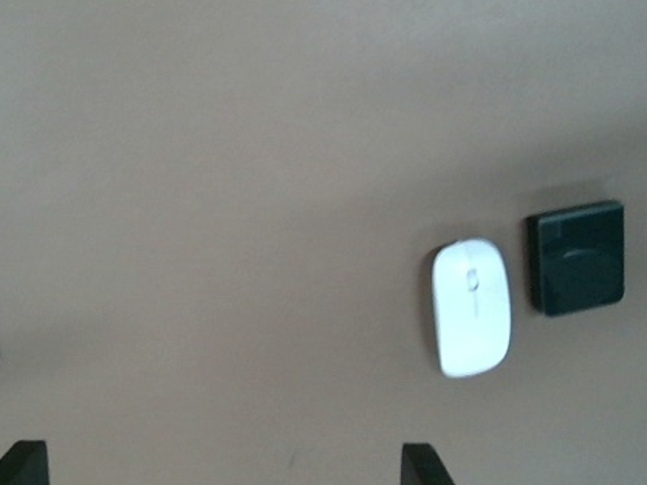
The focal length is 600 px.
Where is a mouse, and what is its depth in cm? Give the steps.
Location: (472, 306)
Edges: (433, 311), (510, 304)
Apparent size = √((510 − 433)² + (311 − 304)²) = 77 px
Real size ≈ 6.1 cm
Distance = focal length × real size ÷ apparent size = 600 × 6.1 ÷ 77 = 47.5 cm
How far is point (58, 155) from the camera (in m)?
0.42
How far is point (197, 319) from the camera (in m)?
0.46
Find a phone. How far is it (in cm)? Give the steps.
Location: (578, 256)
Edges: (574, 207), (581, 311)
Apparent size = √((581 − 574)² + (311 − 207)²) = 104 px
Real size ≈ 8.6 cm
Distance = focal length × real size ÷ apparent size = 600 × 8.6 ÷ 104 = 49.6 cm
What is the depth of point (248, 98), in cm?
42.2
